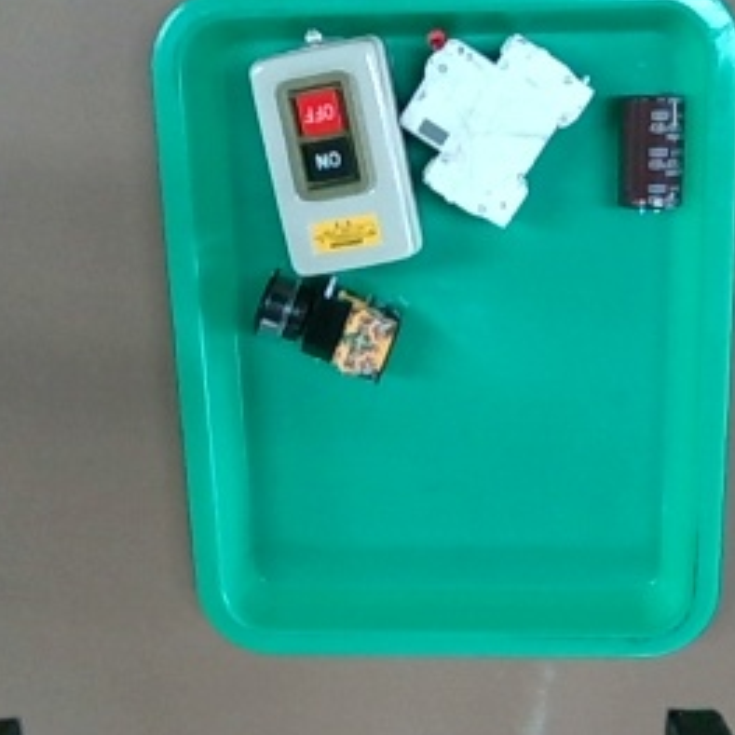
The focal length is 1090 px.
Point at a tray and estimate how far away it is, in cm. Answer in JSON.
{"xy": [507, 496], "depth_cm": 55.8}
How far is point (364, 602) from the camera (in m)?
0.570
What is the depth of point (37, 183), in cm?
53.2
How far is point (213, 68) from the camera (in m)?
0.505
